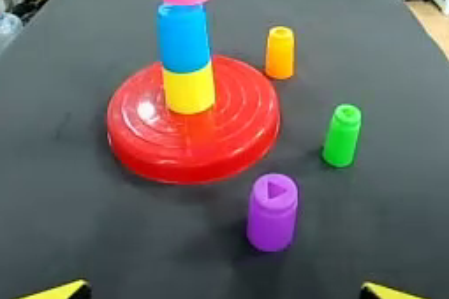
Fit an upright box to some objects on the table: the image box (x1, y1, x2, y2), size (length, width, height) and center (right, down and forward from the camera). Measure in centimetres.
1. purple plastic cylinder: [247, 174, 299, 252]; [3.3, 3.0, 5.1]; [3.4, 4.8, 25.9] cm
2. green plastic cylinder: [322, 104, 361, 169]; [2.7, 2.4, 5.1]; [10.0, -0.9, 31.2] cm

